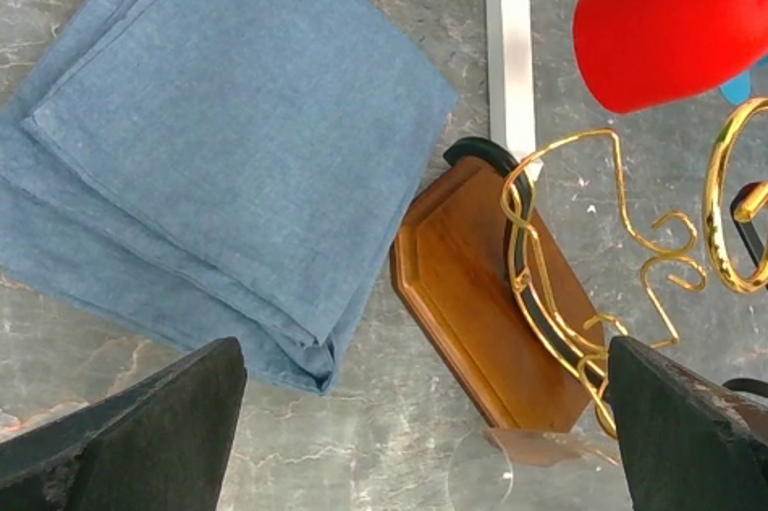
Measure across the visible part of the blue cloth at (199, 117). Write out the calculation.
Actual size ≈ 20.6 cm
Edges: (49, 51), (405, 209)
Size in the image = √((405 - 49)² + (209 - 51)²) = 389 px
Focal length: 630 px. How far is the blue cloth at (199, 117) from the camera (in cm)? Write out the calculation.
Depth = focal length · actual size / size in the image = 630 · 20.6 / 389 = 33.4 cm
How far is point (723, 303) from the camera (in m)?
0.645
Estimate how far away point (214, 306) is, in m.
0.335
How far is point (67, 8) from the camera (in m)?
0.319
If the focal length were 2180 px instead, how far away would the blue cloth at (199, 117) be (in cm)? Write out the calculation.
Depth = focal length · actual size / size in the image = 2180 · 20.6 / 389 = 115.4 cm
